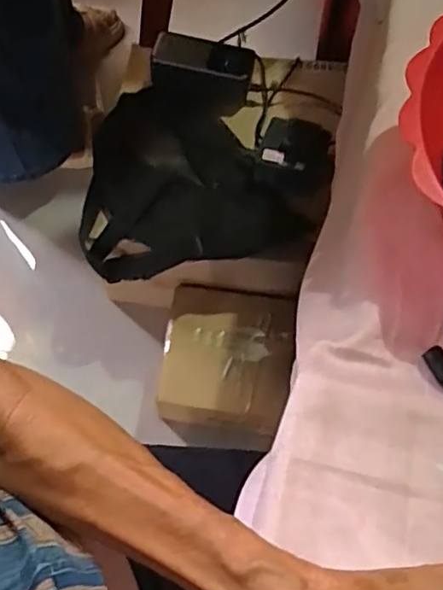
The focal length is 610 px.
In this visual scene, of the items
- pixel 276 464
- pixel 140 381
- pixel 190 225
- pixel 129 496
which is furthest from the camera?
pixel 140 381

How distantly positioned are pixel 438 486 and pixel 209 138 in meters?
0.58

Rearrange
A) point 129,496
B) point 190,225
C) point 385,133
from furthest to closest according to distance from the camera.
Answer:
point 190,225, point 385,133, point 129,496

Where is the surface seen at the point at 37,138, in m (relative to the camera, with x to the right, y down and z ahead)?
(-0.276, -0.234, 0.899)

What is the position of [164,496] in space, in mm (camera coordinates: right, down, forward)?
(-29, 99, 296)

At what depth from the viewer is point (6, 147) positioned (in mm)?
877

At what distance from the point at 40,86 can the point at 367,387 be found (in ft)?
2.29

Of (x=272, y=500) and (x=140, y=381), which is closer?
(x=272, y=500)

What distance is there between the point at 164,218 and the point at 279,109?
226 mm

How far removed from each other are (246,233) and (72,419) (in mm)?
455

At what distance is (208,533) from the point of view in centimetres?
28.0

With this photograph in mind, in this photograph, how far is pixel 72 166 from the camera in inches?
40.53

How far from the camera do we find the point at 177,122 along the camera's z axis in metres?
0.82

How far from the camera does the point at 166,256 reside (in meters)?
0.73

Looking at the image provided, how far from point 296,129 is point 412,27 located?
0.26 m

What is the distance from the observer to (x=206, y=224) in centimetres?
75.7

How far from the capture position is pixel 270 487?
0.33 m

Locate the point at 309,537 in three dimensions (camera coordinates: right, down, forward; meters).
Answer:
(0.045, 0.126, 0.319)

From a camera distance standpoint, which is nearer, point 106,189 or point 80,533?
point 80,533

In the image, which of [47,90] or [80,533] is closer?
[80,533]

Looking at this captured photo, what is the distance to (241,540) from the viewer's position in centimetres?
27.6

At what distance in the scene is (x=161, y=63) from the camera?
821mm

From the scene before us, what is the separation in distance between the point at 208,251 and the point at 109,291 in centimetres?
24.4
